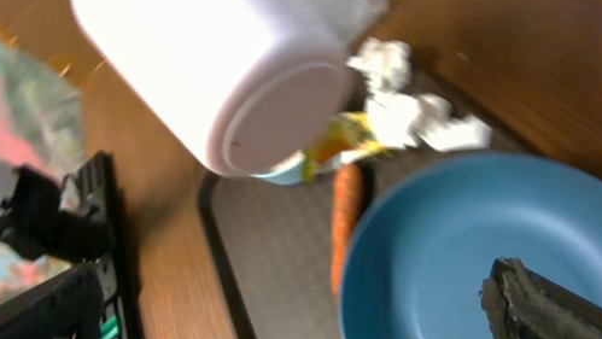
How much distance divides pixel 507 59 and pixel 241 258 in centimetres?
33.3

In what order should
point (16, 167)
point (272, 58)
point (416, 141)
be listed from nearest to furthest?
point (272, 58)
point (416, 141)
point (16, 167)

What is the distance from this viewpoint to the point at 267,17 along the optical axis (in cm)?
10.4

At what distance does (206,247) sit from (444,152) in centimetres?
27.4

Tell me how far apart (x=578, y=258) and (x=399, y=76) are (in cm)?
22.0

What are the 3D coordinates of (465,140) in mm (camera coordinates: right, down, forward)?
(140, -25, 340)

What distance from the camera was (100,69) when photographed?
89.0 centimetres

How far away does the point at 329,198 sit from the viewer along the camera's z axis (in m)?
0.403

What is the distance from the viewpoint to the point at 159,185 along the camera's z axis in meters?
0.561

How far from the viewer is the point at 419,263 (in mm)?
328

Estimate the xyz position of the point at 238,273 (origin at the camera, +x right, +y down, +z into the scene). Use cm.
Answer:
(-6.7, 10.9, 41.6)

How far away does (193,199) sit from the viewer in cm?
51.0

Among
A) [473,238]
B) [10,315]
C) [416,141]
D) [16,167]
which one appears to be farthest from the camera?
[16,167]

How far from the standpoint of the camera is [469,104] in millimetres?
376

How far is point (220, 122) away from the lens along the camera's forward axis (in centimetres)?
10.7

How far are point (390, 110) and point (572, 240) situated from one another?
0.553 feet

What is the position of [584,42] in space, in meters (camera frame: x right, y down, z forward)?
(0.250, -0.112, 0.348)

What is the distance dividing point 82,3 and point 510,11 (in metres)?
0.413

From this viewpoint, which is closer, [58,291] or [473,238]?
[58,291]

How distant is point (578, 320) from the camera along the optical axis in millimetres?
67

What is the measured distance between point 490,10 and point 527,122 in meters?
0.148

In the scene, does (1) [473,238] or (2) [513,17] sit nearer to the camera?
(1) [473,238]

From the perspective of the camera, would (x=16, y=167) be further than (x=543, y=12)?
Yes
